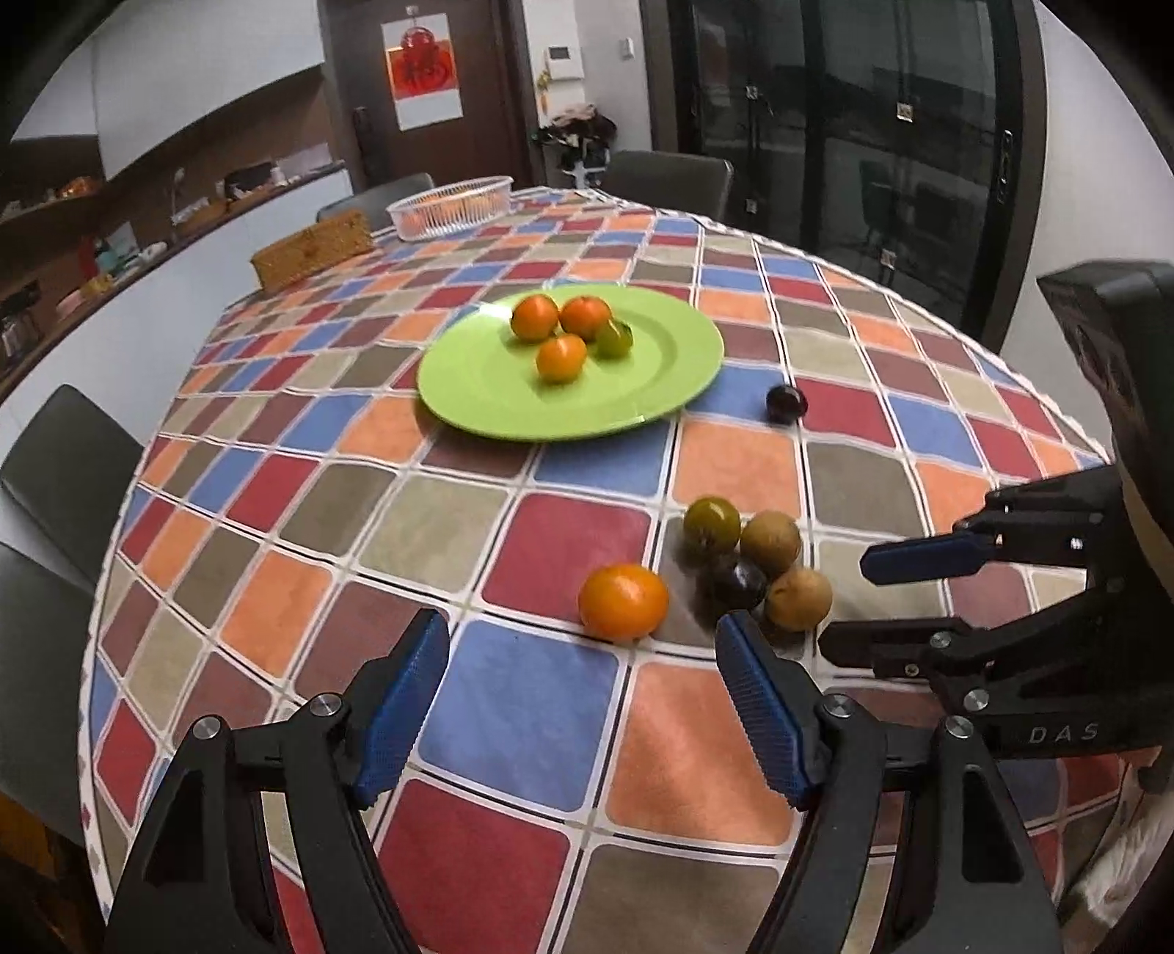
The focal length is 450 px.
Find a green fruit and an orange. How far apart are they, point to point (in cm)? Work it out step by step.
Green fruit: at (711, 531), depth ≈ 18.6 cm
Orange: at (625, 597), depth ≈ 16.5 cm
Offset across the image ≈ 4.5 cm
Depth offset = 18.6 - 16.5 = 2.1 cm
Distance = √(offset across the image² + depth offset²) = √(4.5² + 2.1²) = 5.0 cm
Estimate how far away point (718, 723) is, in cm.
15.1
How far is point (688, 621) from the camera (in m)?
0.18
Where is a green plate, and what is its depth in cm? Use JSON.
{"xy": [478, 379], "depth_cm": 31.3}
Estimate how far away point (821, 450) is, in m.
0.24
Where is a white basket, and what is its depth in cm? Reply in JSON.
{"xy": [446, 210], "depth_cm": 68.2}
